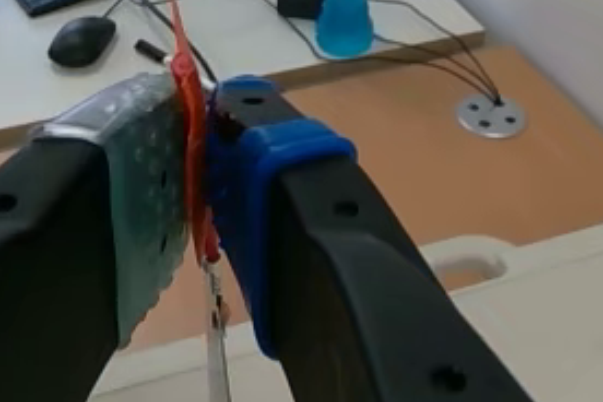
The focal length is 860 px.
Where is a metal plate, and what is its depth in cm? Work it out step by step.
Location: (481, 116)
Edges: (457, 111), (525, 124)
Apparent size = sqrt((525 - 457)^2 + (124 - 111)^2) = 69 px
True size ≈ 7.3 cm
Distance = focal length * true size / apparent size = 860 * 7.3 / 69 = 91.0 cm
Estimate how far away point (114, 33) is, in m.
1.03
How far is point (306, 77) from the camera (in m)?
0.98
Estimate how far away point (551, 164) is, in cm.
86.0
